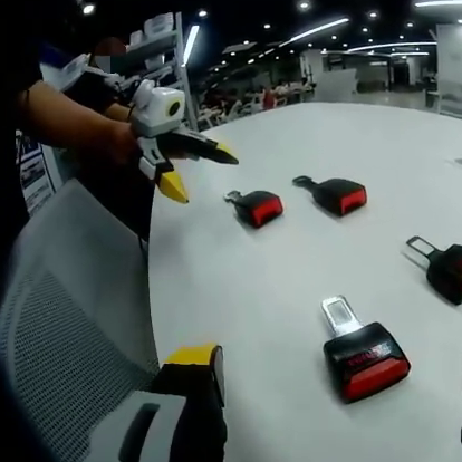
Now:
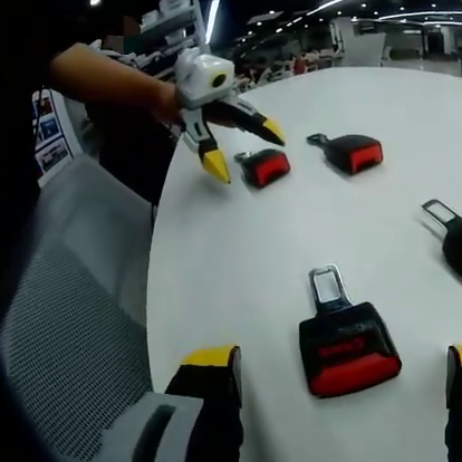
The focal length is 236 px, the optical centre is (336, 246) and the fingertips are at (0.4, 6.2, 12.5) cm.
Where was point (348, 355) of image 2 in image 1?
[370, 362]
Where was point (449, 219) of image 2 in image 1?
[429, 252]
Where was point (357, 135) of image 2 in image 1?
[343, 179]
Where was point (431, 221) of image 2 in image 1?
[414, 255]
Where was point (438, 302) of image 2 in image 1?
[427, 318]
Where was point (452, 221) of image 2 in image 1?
[432, 253]
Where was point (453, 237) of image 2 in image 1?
[435, 267]
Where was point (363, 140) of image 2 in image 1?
[349, 185]
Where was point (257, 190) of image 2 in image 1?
[254, 230]
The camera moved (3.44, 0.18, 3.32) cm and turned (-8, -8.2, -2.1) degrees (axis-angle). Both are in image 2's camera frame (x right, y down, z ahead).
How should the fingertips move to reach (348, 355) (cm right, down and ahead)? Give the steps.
In image 1: (370, 362)
Lens distortion: significant, but it mostly cancels in the depth
Without the rotation = (370, 362) rotated by (8, 8.2, 2.1) degrees = (399, 328)
Shift in x = 399 - 348 = 51 px
Pixels from centre = 399 - 336 = 63 px
Depth = (focal length * move right - pixels from centre * move ahead) / shift = (236 * 3.44 - 63 * 3.32) / 51 = (811.84 - 209.16) / 51 = 602.68 / 51 = 11.8 cm
Right of the camera ~ 0.7 cm
Down from the camera ~ 5.9 cm
From the fingertips = (right, down, depth) - fingertips = (0.7, 5.9, 11.8) - (0.4, 6.2, 12.5) = (0.3, -0.3, -0.7) cm
Is that point where the fingertips would close? yes
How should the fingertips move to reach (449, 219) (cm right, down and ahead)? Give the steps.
In image 1: (429, 252)
Lens distortion: too large to triangulate
Depth by eye ~ 20.1 cm
Right of the camera ~ 10.5 cm
Down from the camera ~ -2.5 cm
From the fingertips = (right, down, depth) - fingertips = (10.5, -2.5, 20.1) - (0.4, 6.2, 12.5) = (10.1, -8.7, 7.6) cm
Is that point where the fingertips would close? no
